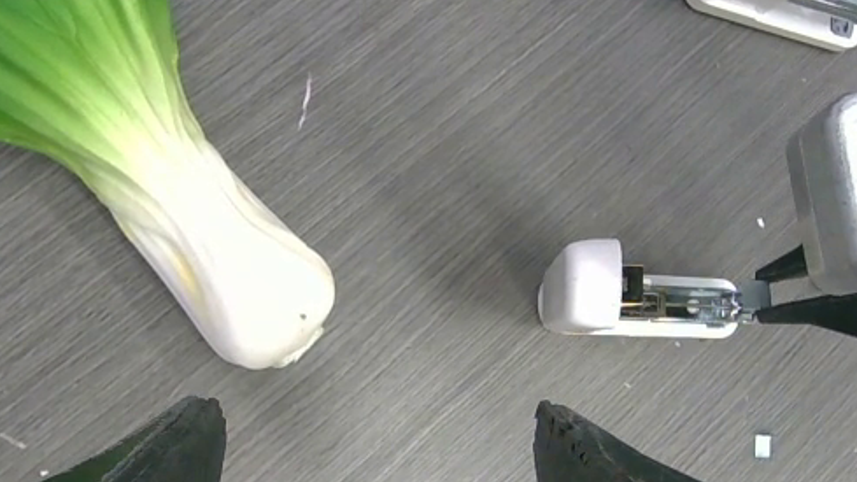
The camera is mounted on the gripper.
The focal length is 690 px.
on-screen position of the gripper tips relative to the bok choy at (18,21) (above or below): below
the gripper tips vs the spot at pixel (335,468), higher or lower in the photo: higher
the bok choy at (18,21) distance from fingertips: 18 cm
